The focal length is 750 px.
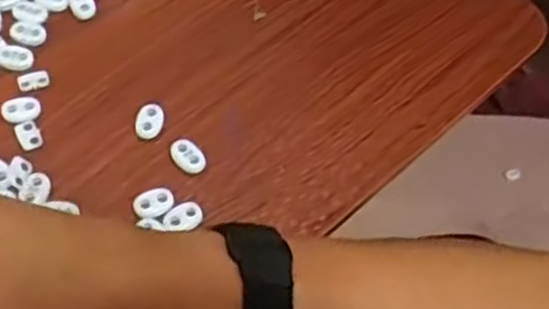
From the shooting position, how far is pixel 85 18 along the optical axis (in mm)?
466

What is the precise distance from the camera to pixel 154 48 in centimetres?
46.5

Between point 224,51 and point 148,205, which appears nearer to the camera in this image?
point 148,205

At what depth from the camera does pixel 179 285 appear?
0.902 feet

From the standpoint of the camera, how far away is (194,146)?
426mm

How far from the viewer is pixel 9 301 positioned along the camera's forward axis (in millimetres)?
250

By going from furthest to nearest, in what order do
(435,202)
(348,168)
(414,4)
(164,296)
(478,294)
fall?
1. (435,202)
2. (414,4)
3. (348,168)
4. (478,294)
5. (164,296)

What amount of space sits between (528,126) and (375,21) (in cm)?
67.2

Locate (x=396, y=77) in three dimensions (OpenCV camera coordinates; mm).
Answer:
(74, -48, 478)

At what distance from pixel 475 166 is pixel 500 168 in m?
0.037

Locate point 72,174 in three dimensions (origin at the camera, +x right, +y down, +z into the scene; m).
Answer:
(-0.113, 0.011, 0.411)

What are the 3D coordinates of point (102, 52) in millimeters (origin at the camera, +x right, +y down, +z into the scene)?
(-106, -63, 457)

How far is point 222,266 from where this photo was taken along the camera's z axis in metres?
0.285

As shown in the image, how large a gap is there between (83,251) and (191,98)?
0.197 metres

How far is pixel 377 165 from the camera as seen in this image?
1.472ft

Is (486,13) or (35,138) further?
(486,13)

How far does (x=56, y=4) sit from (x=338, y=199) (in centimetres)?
21.4

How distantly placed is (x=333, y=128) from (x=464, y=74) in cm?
9.4

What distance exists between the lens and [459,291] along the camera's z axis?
1.031 feet

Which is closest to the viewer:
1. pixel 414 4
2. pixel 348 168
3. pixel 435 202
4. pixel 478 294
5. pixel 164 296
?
pixel 164 296

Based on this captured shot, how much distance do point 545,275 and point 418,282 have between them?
0.189ft

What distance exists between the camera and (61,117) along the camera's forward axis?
0.428 metres

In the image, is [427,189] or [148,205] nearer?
[148,205]
